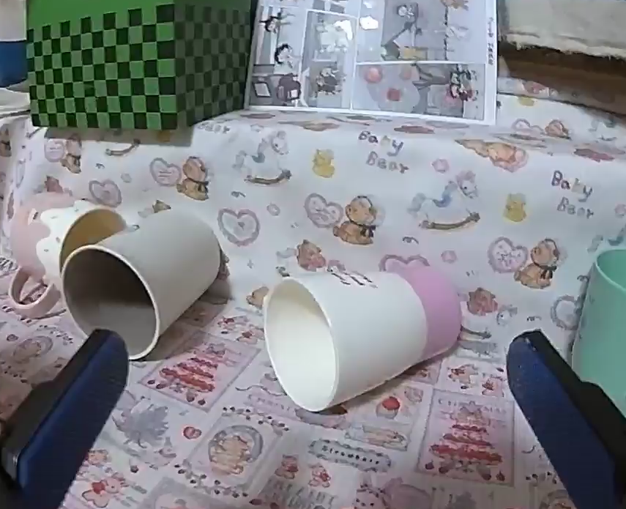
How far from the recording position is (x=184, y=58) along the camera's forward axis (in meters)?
0.29

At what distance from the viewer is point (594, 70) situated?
0.33m

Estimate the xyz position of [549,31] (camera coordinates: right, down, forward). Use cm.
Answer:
(18.9, -17.1, 28.8)

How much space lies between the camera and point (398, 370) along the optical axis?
25.0cm

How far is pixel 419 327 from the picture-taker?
0.25 metres

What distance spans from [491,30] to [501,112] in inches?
2.98

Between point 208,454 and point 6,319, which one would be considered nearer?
point 208,454

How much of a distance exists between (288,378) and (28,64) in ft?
1.12

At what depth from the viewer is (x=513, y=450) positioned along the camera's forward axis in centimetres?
21.7

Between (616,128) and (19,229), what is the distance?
51.8 cm

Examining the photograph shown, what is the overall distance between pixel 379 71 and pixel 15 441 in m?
0.37

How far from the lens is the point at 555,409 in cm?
8.2

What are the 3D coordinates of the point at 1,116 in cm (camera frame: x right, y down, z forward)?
(-35.4, -14.4, 40.0)

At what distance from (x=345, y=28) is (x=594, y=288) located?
0.29 meters

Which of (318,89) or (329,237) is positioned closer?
(329,237)

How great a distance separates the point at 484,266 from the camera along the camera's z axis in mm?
291

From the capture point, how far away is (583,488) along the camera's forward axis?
0.218ft

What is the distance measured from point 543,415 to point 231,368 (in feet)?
0.75

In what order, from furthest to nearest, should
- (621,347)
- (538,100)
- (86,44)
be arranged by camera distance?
(538,100) → (86,44) → (621,347)

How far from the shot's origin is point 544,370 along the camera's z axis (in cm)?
8.8

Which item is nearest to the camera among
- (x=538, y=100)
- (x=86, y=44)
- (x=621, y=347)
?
(x=621, y=347)

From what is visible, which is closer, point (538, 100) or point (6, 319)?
point (6, 319)

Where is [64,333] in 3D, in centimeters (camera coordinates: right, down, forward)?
(-18.7, 6.4, 30.1)
